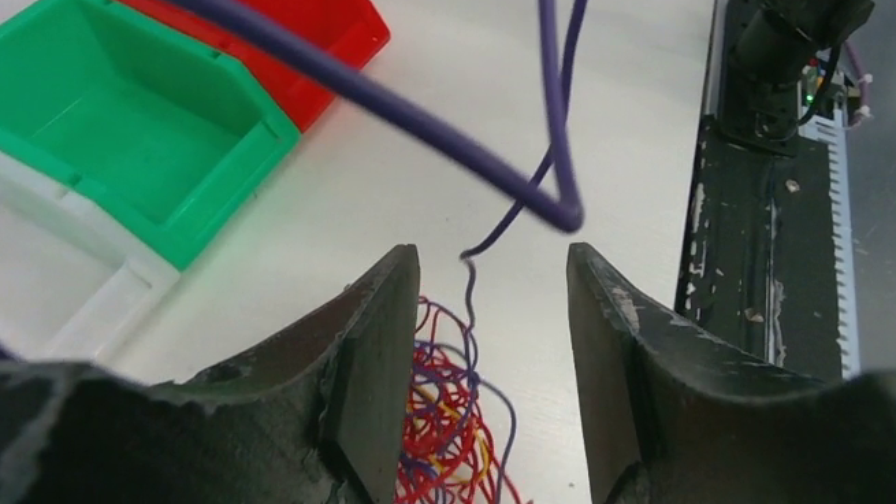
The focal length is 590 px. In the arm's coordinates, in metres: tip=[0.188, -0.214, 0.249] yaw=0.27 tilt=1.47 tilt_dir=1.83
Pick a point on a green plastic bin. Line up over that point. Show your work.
Green plastic bin: pixel (89, 91)
Where the gripper would land: (452, 430)
Error right in the image ≈ -0.278 m
Error up in the image ≈ 0.228 m
Image right, in the arm's axes = (cos(yaw), sin(yaw)) = (cos(0.27), sin(0.27)) = (0.964, 0.267)
Image up, in the arm's axes = (-sin(yaw), cos(yaw)) = (-0.267, 0.964)
Move = error right · image right + error up · image up = -0.278 · (0.964, 0.267) + 0.228 · (-0.267, 0.964) = (-0.329, 0.146) m
Goal = tip + move = (0.188, -0.214) + (-0.329, 0.146) = (-0.141, -0.068) m
Distance to move = √((-0.329)² + 0.146²) = 0.360 m
Lined up before the move (within 0.02 m)? 0.360 ≥ 0.02, so no
